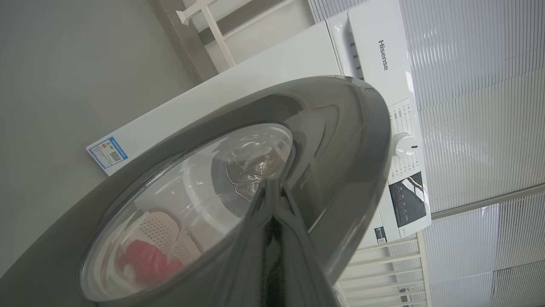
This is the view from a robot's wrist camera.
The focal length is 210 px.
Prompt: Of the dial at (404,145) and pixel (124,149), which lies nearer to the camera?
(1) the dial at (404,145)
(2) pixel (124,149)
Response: (1) the dial at (404,145)

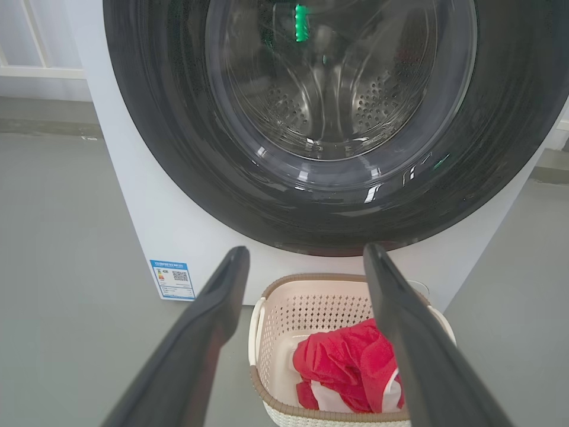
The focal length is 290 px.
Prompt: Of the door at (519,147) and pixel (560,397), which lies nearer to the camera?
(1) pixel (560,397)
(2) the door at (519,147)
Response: (2) the door at (519,147)

